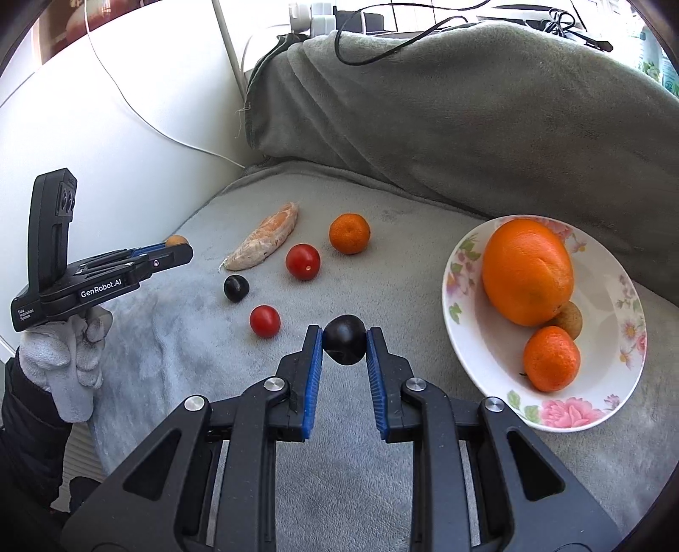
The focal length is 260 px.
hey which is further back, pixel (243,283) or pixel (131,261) pixel (243,283)
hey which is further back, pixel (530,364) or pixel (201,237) pixel (201,237)
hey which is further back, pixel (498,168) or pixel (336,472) pixel (498,168)
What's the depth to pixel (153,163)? 0.30 meters
